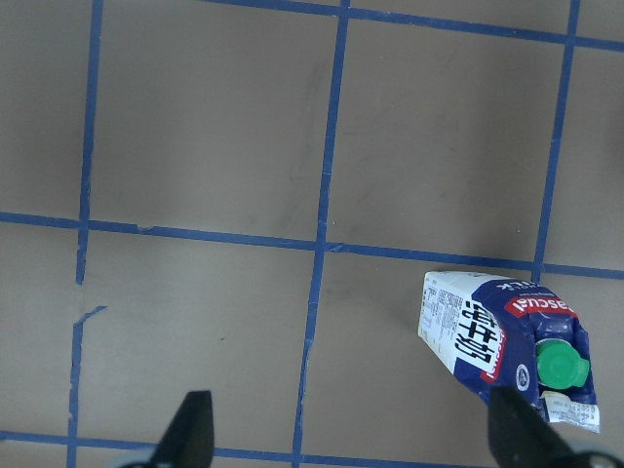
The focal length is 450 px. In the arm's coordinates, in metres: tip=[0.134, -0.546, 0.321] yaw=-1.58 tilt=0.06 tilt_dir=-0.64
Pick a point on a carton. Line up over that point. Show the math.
Carton: pixel (497, 341)
Going straight down, the gripper lands at: (316, 274)
Offset right in the image ≈ 0.133 m
Offset up in the image ≈ -0.036 m
Image right, in the arm's axes = (cos(yaw), sin(yaw)) = (cos(-1.58), sin(-1.58)) = (-0.009, -1.000)
Image up, in the arm's axes = (-sin(yaw), cos(yaw)) = (1.000, -0.009)
Move = offset right · image right + offset up · image up = 0.133 · (-0.009, -1.000) + (-0.036) · (1.000, -0.009) = (-0.037, -0.133) m
Goal = tip + move = (0.134, -0.546) + (-0.037, -0.133) = (0.097, -0.679) m
Distance to move = √((-0.037)² + (-0.133)²) = 0.138 m
Lined up before the move (within 0.02 m)? 0.138 ≥ 0.02, so no
